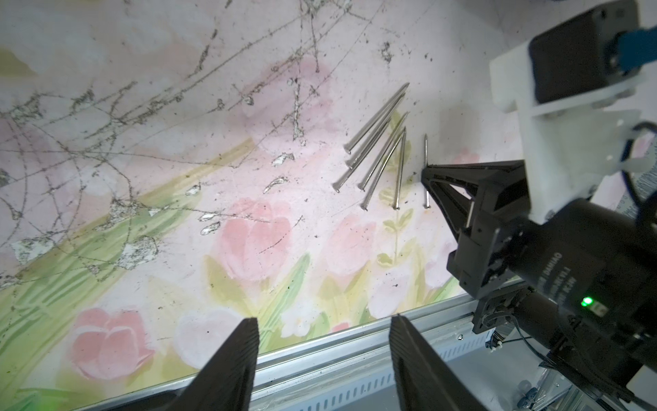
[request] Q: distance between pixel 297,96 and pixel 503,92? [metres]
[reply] approximately 0.126 m
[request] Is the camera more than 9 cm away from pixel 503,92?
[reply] yes
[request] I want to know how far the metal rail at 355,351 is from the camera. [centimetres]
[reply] approximately 29.2 cm
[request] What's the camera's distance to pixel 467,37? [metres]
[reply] approximately 0.200 m
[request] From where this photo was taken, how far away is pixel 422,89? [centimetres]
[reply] approximately 20.1 cm
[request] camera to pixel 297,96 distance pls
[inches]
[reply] approximately 6.5 in
